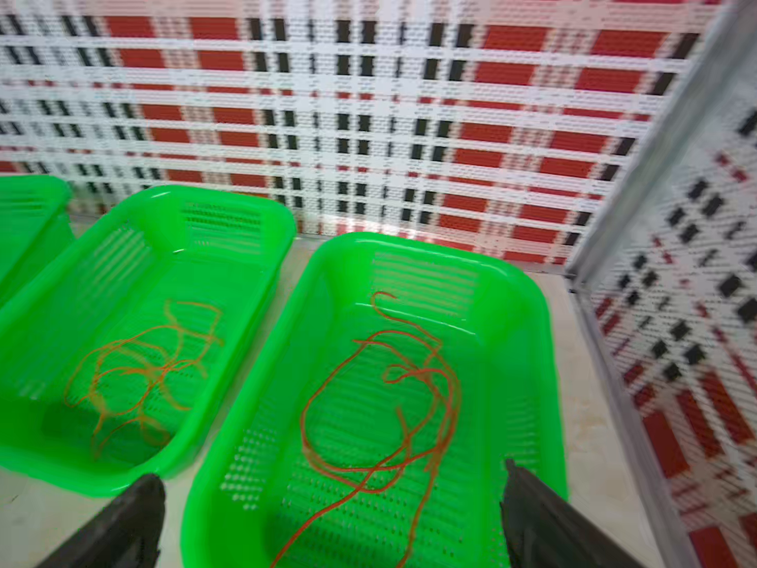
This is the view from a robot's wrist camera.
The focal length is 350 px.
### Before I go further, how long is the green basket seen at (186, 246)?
38.6 cm

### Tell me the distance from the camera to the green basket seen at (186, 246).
56.9 cm

